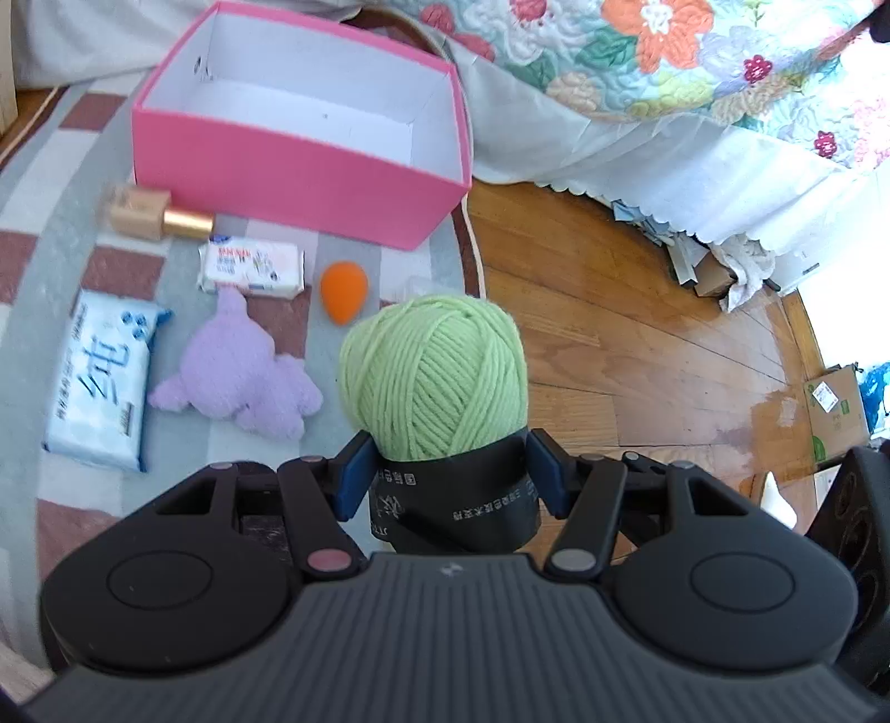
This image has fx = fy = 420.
Would the small tissue pack located at (253, 270) have to shift right in the image to move horizontally toward the big blue pack located at (103, 384)?
no

Coming at the orange egg sponge located at (344, 298) from the side opposite the big blue pack located at (103, 384): is that the left or right in the camera image?
right

